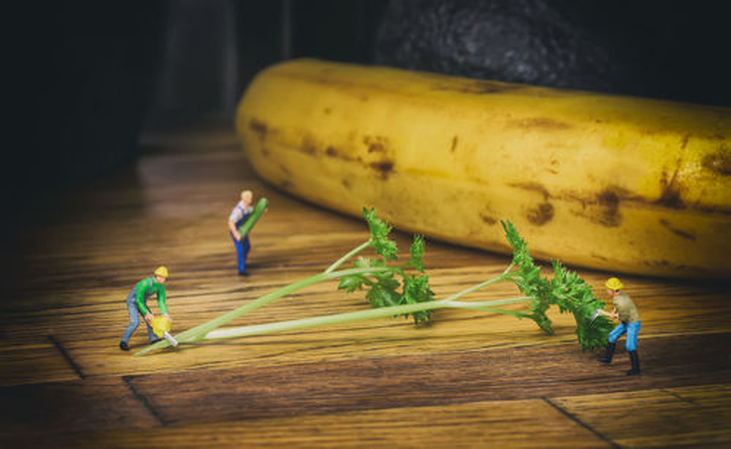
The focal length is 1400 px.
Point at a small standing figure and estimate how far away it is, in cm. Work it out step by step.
Pixel: (625, 323)
Endpoints: (616, 278), (629, 375)
Size in pixels = √((629 - 616)² + (375 - 278)²) = 98 px
Real size ≈ 1.9 cm
Depth = focal length × real size / size in pixels = 1400 × 1.9 / 98 = 27.1 cm
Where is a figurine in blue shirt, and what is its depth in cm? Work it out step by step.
Pixel: (234, 227)
Endpoints: (240, 274), (241, 192)
Size in pixels = √((241 - 240)² + (274 - 192)²) = 82 px
Real size ≈ 1.9 cm
Depth = focal length × real size / size in pixels = 1400 × 1.9 / 82 = 32.4 cm
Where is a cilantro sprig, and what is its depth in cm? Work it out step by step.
Pixel: (420, 296)
Endpoints: (139, 353), (586, 287)
Size in pixels = √((586 - 139)² + (353 - 287)²) = 452 px
Real size ≈ 9.3 cm
Depth = focal length × real size / size in pixels = 1400 × 9.3 / 452 = 28.8 cm
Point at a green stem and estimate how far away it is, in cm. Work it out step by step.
Pixel: (351, 318)
Endpoints: (205, 338), (529, 297)
Size in pixels = √((529 - 205)² + (338 - 297)²) = 327 px
Real size ≈ 6.5 cm
Depth = focal length × real size / size in pixels = 1400 × 6.5 / 327 = 27.8 cm
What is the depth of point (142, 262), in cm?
34.5
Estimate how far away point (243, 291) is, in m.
0.32
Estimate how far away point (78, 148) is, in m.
0.45
